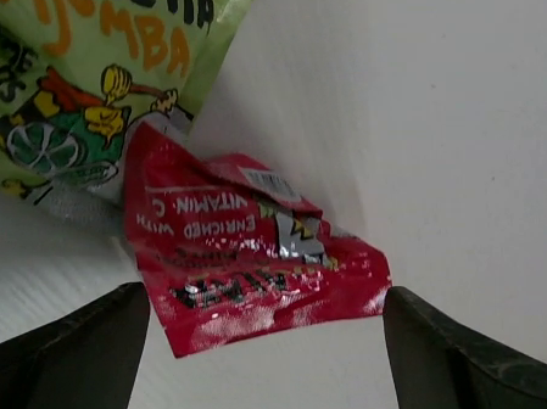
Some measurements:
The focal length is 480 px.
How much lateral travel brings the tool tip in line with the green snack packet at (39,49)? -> 1.7in to the left
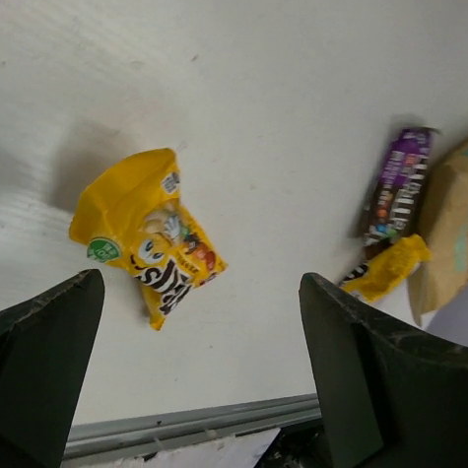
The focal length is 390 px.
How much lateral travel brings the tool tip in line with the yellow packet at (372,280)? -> 6.4in to the right
